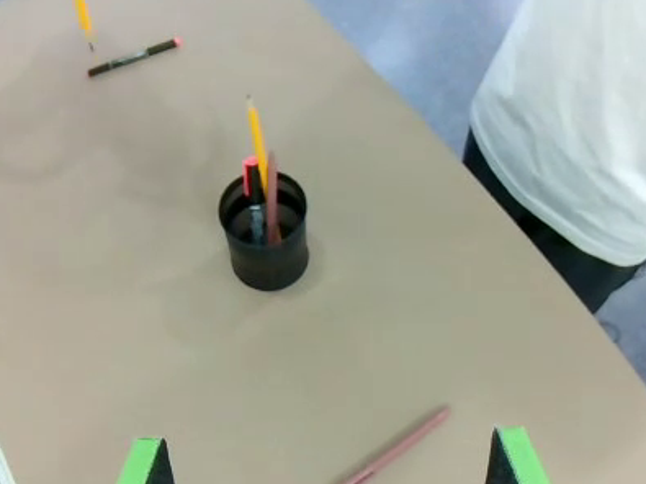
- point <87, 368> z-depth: 22.2in
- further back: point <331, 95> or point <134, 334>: point <331, 95>
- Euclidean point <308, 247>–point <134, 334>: 7.8in
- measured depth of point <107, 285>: 24.0in
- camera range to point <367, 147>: 27.3in
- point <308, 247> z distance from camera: 23.3in
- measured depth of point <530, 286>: 23.9in
